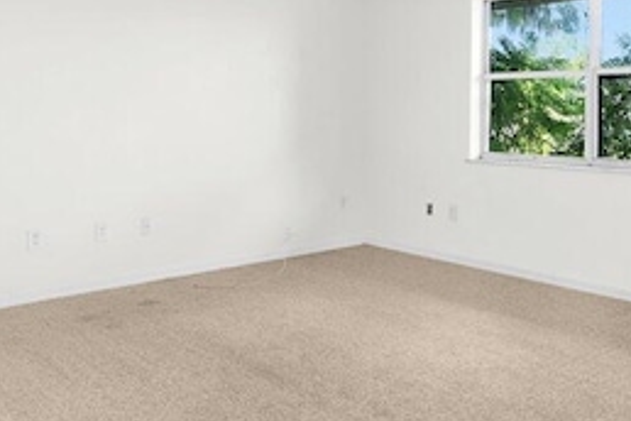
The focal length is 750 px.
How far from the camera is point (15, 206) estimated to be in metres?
4.70

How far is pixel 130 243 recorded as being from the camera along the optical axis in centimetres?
522

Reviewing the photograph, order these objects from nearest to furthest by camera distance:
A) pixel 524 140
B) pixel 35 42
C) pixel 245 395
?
pixel 245 395 < pixel 35 42 < pixel 524 140

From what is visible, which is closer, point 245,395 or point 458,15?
point 245,395

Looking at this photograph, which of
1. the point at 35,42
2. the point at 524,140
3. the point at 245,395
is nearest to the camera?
the point at 245,395

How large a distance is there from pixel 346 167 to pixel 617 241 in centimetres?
245

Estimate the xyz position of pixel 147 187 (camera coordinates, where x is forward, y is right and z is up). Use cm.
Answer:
(525, -114, 18)

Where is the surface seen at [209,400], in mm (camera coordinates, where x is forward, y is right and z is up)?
(3229, -429, -766)

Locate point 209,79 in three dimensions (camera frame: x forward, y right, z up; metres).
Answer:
(5.46, -0.77, 0.97)

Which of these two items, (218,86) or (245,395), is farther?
(218,86)

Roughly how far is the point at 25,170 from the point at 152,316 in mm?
1238

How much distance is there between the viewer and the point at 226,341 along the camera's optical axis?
399 cm

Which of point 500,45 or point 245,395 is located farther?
point 500,45

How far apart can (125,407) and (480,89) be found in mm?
3661

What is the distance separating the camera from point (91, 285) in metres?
5.07

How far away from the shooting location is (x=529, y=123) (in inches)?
213

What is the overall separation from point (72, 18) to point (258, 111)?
158 cm

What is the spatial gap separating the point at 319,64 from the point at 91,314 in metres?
2.77

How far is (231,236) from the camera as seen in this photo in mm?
5737

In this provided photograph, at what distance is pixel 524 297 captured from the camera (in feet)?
15.8

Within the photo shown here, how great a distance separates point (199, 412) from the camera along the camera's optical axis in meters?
3.11

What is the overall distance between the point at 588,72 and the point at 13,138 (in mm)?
3739

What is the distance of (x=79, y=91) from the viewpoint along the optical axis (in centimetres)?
486
